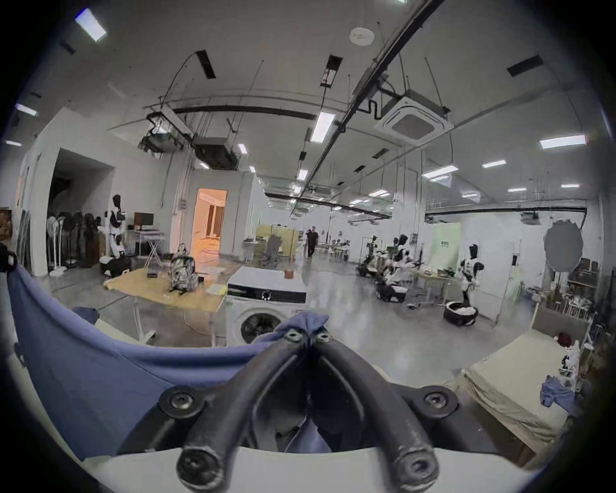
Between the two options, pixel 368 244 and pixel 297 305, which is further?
pixel 368 244

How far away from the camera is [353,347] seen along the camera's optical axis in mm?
2029

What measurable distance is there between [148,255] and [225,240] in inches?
103.67

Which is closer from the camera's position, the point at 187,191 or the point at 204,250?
the point at 187,191

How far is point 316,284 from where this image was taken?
4.785 metres

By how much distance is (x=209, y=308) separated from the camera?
3.252 feet

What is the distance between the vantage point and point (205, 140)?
3996 mm

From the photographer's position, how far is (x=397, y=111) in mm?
2034

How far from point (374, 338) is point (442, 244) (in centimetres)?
343.9

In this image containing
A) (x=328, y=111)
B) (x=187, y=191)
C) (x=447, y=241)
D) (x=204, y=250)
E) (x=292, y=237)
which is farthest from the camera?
(x=292, y=237)

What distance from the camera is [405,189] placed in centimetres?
587.7

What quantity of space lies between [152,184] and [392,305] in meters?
7.520

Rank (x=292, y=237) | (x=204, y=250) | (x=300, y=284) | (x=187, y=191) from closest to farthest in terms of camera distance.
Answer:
(x=300, y=284) → (x=187, y=191) → (x=204, y=250) → (x=292, y=237)

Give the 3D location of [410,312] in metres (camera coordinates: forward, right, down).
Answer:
(3.225, 2.104, 1.354)

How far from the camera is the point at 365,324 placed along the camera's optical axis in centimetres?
267.6

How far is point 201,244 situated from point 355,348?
6.441 m

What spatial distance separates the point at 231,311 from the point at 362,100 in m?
3.449

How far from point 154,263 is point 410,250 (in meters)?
7.985

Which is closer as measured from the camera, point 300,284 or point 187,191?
point 300,284

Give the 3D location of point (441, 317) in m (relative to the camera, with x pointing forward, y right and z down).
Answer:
(2.913, 2.756, 1.452)

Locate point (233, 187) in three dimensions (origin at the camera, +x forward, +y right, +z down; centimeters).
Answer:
(574.9, -256.5, -204.2)

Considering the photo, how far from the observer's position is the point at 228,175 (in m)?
5.683

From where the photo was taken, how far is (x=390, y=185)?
6.943 m
